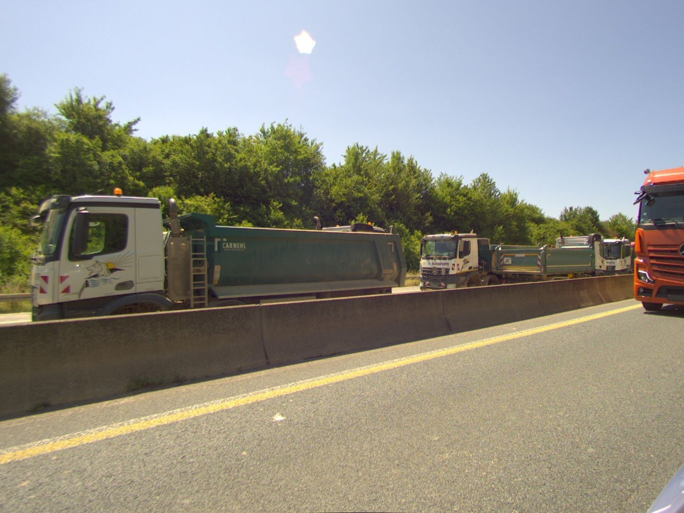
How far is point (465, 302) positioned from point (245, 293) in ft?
15.5

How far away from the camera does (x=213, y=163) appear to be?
108ft

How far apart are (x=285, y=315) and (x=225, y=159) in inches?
1211

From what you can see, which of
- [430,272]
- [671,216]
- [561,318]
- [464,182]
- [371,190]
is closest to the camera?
[561,318]

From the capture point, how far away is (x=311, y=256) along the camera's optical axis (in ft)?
34.3

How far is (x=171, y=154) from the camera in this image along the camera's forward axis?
3368cm

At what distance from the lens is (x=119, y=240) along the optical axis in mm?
7940

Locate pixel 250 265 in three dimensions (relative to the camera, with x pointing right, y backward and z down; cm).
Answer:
(-201, -945, 19)

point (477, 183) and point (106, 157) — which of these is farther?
point (477, 183)

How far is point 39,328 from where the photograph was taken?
4.48 metres

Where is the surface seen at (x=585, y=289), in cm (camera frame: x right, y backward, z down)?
(740, -1263, 97)

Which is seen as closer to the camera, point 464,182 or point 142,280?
point 142,280

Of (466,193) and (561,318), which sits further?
(466,193)

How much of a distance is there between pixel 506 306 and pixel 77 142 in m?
31.0

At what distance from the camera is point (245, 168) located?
1339 inches

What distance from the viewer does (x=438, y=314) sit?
327 inches

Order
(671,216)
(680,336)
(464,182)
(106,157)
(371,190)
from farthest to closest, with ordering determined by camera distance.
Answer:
(464,182)
(371,190)
(106,157)
(671,216)
(680,336)

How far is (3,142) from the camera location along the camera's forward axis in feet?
93.7

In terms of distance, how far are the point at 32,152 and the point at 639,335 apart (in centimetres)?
3546

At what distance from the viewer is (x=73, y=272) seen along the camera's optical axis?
24.6ft

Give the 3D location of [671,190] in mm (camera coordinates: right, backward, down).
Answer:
(8411, -10470, -1634)

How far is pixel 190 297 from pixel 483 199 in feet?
165

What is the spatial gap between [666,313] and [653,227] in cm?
213
